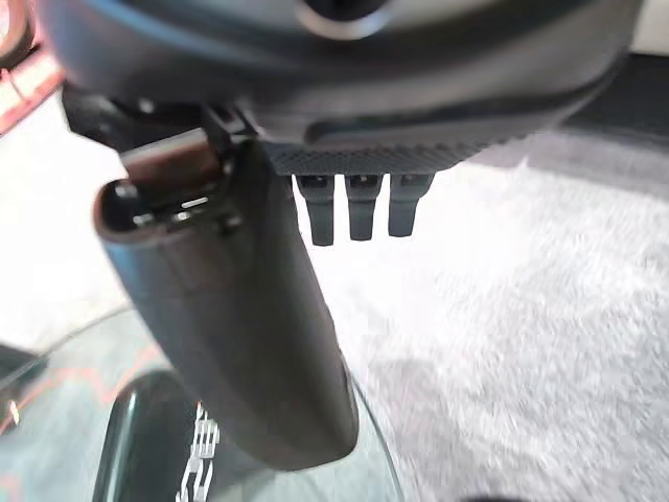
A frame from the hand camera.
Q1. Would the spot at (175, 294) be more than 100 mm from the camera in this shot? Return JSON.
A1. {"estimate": false}

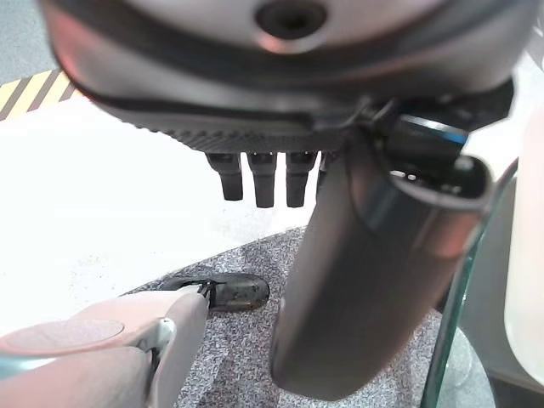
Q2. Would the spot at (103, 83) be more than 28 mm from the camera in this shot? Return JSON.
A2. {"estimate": true}

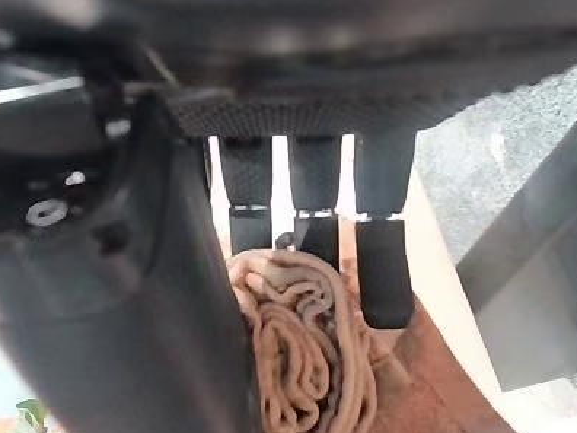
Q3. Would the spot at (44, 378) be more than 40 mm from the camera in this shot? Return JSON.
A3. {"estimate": true}

